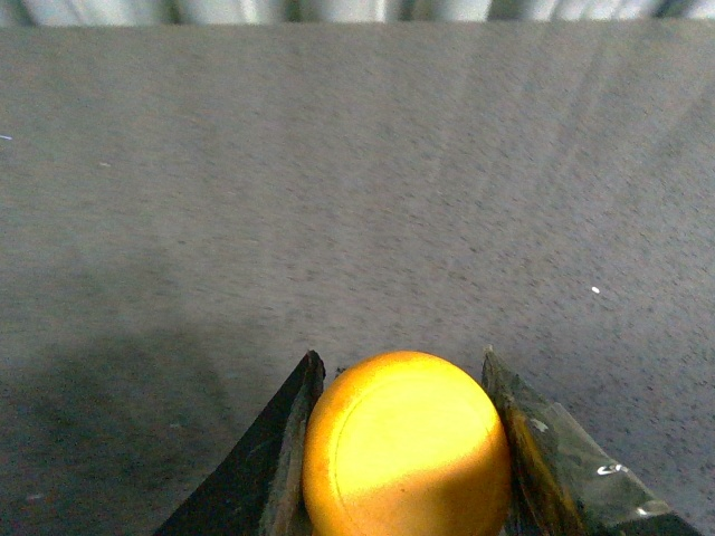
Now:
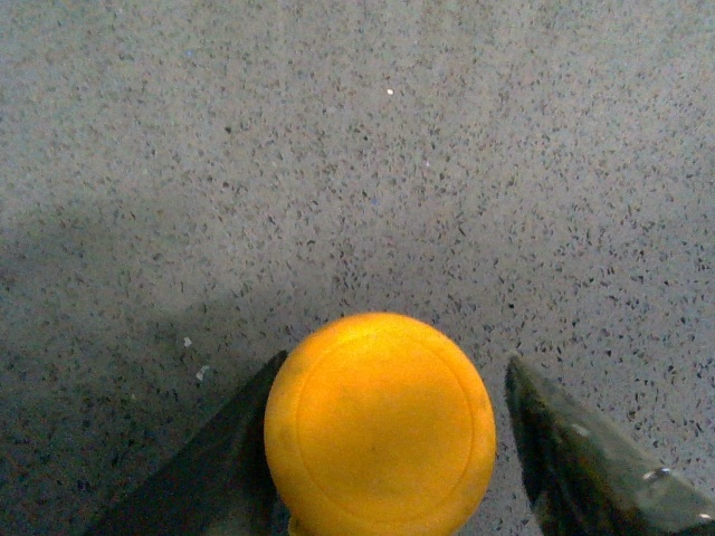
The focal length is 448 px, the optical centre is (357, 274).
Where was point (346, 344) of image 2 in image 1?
moved
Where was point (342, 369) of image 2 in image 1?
moved
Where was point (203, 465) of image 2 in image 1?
on the gripper
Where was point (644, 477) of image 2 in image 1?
on the gripper
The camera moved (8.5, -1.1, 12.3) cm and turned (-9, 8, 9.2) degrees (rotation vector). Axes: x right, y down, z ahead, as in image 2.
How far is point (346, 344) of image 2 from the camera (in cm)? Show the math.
Match in image 1: it moved, so can't triangulate
Estimated depth ≈ 7.9 cm
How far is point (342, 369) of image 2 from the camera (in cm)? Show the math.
Match in image 1: it moved, so can't triangulate
Estimated depth ≈ 7.7 cm
